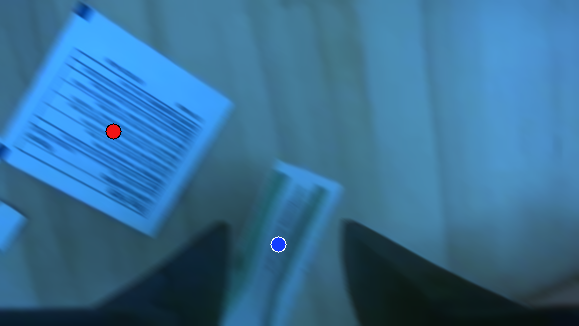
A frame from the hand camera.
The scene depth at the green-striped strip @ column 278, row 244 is 112 mm.
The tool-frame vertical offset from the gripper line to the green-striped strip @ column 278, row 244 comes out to 4 mm down.
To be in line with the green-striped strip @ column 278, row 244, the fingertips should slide 3 mm to the left.
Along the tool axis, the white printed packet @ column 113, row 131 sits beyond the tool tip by 5 mm.
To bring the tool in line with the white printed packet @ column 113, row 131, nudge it left.
